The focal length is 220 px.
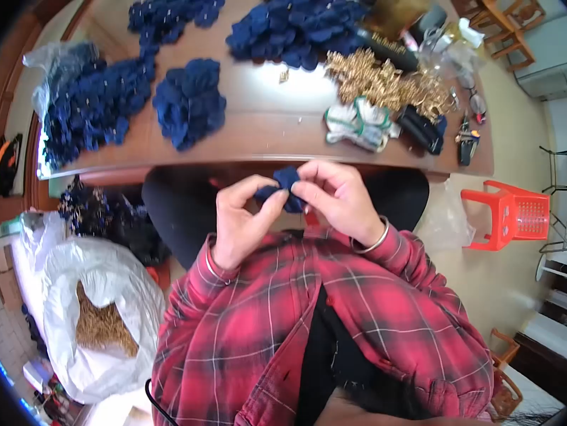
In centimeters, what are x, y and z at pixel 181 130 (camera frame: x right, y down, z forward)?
(-15.7, -12.3, 29.1)

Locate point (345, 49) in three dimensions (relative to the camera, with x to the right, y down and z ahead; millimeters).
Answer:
(102, -278, 285)

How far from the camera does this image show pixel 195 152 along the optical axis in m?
0.342

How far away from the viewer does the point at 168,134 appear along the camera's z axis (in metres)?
0.300

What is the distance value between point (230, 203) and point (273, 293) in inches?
4.32

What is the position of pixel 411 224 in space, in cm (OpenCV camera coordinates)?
(29.7, 2.8, 44.9)

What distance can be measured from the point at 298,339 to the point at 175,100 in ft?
1.090

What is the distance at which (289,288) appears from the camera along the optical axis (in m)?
0.222

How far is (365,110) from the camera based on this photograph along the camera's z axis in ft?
0.999

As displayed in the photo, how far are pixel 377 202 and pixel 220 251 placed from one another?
319 mm

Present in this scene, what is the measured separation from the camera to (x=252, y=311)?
0.210 m

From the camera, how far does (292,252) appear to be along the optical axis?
32.4 cm

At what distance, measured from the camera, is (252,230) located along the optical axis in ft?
0.822

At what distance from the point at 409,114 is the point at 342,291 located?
340 millimetres

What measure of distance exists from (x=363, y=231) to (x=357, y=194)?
1.78 inches

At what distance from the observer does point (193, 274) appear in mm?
296

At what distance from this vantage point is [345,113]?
320 millimetres
